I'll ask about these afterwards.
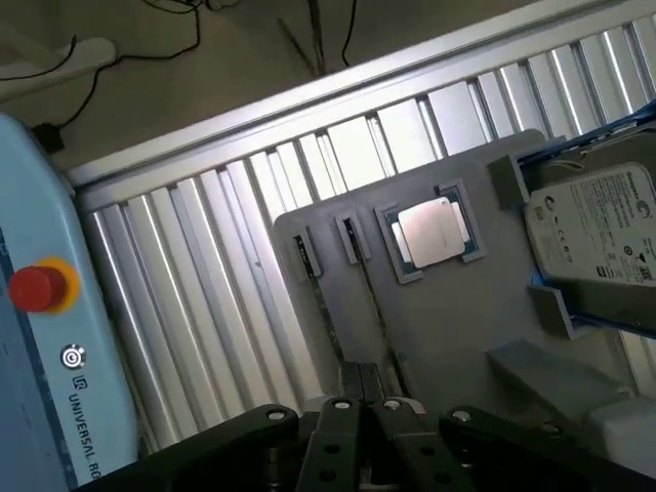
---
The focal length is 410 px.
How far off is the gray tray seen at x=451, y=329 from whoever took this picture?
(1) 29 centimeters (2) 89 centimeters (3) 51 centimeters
1
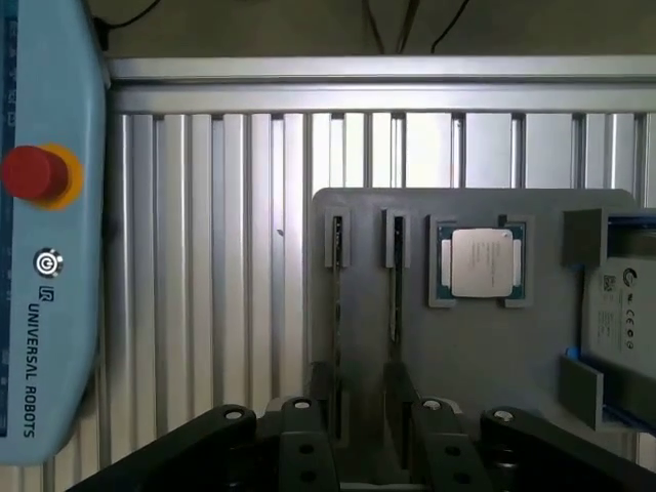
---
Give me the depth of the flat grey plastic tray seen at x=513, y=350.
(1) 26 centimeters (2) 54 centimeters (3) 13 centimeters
1
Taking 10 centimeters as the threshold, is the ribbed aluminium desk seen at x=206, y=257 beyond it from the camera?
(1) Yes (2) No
1
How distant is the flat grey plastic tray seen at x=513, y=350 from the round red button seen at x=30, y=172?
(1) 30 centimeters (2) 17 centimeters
1
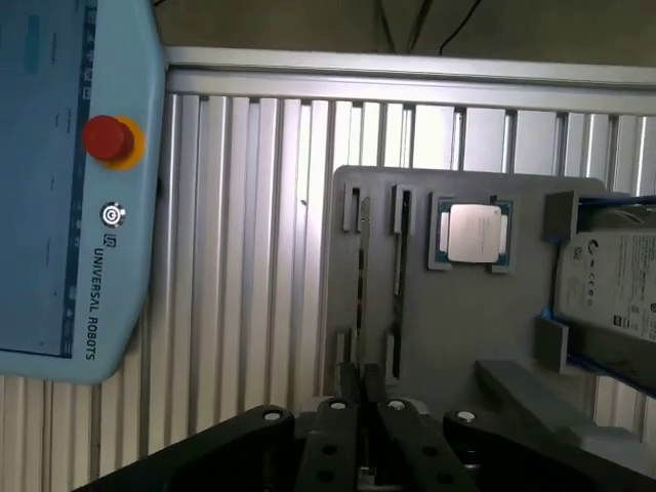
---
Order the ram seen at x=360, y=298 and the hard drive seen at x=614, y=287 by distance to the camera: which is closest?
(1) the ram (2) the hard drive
2
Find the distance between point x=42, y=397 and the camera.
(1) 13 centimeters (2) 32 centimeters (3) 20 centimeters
2
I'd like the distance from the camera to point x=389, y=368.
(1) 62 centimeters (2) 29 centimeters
2
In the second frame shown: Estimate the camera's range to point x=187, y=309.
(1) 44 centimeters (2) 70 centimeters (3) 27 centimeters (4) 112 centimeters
3
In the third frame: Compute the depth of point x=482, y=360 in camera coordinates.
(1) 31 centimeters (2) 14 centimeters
1
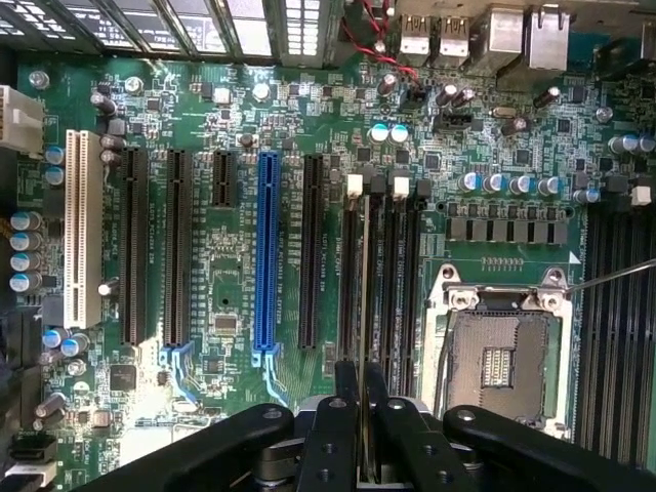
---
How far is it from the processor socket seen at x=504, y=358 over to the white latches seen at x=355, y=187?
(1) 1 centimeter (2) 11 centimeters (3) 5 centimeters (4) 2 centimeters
2
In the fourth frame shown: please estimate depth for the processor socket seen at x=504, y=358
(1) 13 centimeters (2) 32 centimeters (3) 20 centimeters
3
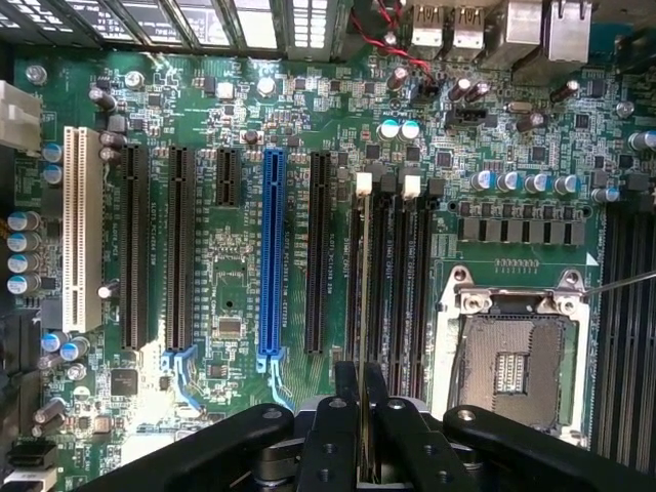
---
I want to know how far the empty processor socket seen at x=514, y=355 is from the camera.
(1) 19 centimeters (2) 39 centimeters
1
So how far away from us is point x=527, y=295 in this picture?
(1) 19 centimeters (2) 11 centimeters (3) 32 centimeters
1
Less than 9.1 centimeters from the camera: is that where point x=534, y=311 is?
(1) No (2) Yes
1
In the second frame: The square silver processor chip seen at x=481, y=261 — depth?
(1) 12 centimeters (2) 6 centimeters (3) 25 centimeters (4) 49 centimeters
3
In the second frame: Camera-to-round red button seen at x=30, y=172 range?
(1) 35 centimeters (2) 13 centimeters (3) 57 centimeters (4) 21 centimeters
4
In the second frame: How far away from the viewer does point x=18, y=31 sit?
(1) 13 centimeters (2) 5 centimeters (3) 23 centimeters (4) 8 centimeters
3
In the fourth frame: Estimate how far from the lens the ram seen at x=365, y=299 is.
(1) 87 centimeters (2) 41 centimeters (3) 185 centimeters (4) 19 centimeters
4
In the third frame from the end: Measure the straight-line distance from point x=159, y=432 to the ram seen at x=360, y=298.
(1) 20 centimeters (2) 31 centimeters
1
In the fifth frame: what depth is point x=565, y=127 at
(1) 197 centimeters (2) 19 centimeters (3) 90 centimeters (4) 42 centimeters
2
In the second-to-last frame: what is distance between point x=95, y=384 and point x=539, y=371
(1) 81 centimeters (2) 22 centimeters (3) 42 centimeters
2
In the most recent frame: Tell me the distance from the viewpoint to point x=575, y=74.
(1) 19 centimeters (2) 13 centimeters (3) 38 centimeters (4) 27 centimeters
1
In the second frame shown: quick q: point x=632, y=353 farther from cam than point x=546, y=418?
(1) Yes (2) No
2
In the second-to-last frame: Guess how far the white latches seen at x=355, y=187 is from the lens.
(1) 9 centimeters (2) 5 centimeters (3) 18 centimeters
3
